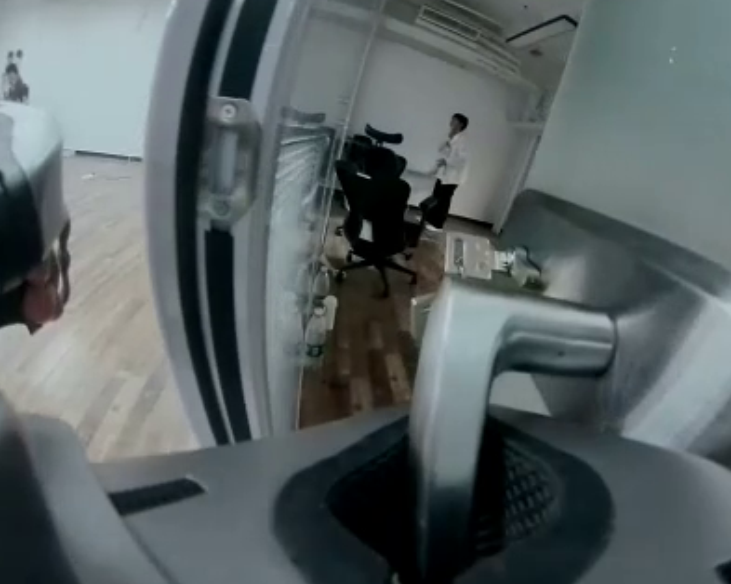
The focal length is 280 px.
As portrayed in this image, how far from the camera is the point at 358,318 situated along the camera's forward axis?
1908mm

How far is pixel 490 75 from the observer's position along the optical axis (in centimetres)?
385.1

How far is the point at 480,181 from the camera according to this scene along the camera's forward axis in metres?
4.86

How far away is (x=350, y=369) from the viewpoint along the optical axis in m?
1.51

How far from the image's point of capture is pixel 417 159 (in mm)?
4697

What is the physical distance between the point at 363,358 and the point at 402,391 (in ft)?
1.00

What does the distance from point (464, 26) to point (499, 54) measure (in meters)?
0.79

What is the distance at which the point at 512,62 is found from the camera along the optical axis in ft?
11.18

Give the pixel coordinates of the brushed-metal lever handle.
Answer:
[495, 345]

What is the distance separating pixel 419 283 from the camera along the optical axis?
8.203ft

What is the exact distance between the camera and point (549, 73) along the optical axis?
3406 mm

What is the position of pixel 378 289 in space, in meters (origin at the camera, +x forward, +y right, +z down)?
(2.299, 0.102, -0.022)

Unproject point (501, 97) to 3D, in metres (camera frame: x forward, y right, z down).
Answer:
(4.029, 2.323, -3.630)

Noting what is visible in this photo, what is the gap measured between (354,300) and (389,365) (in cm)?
67.7
